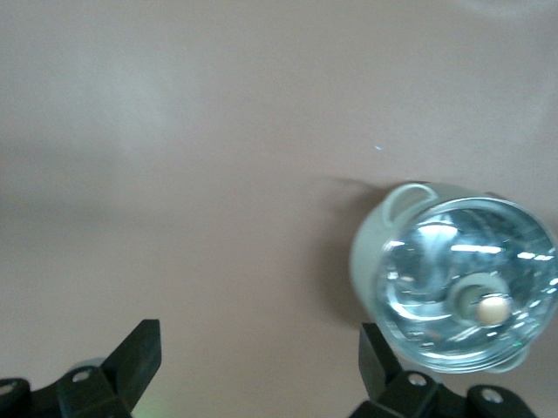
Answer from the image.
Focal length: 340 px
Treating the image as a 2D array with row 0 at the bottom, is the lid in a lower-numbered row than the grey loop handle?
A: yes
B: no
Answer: A
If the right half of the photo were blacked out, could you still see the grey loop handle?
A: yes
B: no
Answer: B
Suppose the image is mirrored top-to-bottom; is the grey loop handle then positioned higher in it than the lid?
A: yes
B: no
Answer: B
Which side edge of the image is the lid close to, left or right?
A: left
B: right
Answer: B
